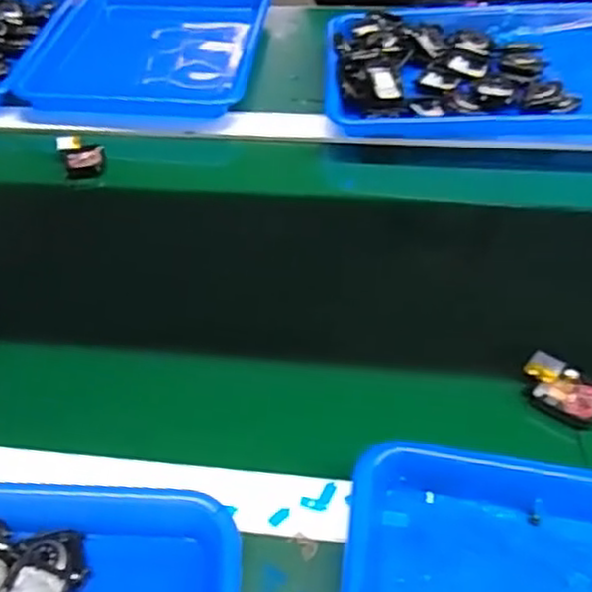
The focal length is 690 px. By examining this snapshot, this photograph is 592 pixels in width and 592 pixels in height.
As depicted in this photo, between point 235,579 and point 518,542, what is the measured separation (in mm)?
163

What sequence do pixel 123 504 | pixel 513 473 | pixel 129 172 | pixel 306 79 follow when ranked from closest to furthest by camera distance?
1. pixel 123 504
2. pixel 513 473
3. pixel 129 172
4. pixel 306 79

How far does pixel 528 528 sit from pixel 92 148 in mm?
501

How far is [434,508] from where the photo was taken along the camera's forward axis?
16.30 inches

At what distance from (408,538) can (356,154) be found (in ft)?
1.414

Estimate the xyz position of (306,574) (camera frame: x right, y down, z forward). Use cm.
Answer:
(0.5, 15.7, 38.5)

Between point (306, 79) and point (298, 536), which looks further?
point (306, 79)

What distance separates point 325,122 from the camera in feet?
2.326

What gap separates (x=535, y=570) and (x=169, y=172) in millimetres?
484

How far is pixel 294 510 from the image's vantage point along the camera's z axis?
0.414 meters

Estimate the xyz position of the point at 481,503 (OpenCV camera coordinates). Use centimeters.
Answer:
(10.6, 12.2, 41.8)

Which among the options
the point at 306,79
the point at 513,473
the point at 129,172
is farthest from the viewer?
the point at 306,79

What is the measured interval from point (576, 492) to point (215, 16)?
0.724 meters

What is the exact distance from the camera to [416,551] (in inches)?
15.56

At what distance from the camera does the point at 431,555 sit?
1.295 ft

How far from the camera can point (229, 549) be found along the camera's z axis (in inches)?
14.36

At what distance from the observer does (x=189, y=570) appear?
1.214ft

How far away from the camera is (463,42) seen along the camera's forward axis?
79.9 centimetres

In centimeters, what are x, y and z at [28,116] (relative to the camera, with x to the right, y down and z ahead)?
(-28.6, -19.1, 72.0)

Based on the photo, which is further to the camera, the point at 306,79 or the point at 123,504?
the point at 306,79

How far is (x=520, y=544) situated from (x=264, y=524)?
143 mm

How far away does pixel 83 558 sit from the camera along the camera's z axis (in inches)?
14.55

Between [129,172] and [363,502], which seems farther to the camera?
[129,172]
